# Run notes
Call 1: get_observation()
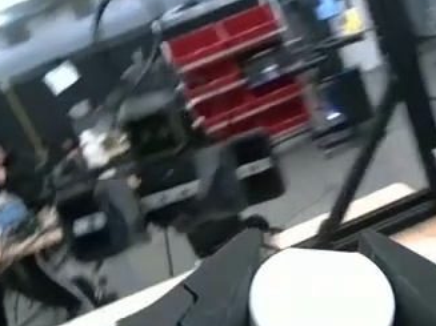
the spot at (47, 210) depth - 8 feet
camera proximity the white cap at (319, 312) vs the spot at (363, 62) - the white cap at (319, 312)
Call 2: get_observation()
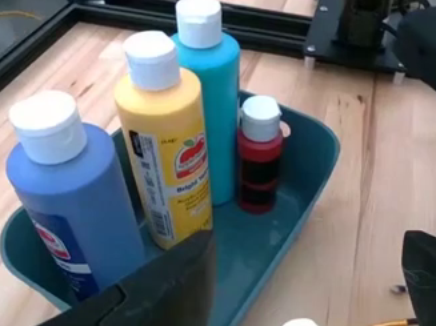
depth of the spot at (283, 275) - 1 foot
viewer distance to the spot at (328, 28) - 2 feet
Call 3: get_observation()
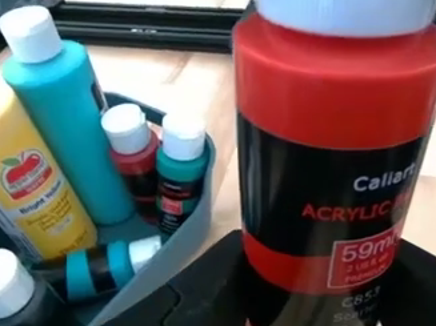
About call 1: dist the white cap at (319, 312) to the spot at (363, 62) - 14 feet
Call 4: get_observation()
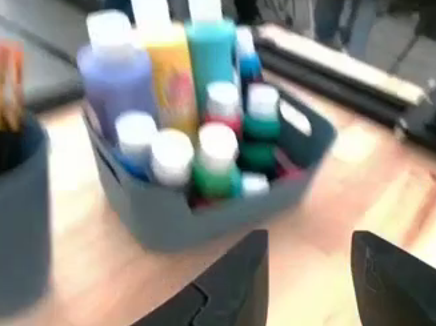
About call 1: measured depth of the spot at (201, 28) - 13 feet
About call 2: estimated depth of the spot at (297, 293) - 1 foot
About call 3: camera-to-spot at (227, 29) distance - 2 feet
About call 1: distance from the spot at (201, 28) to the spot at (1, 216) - 8 feet
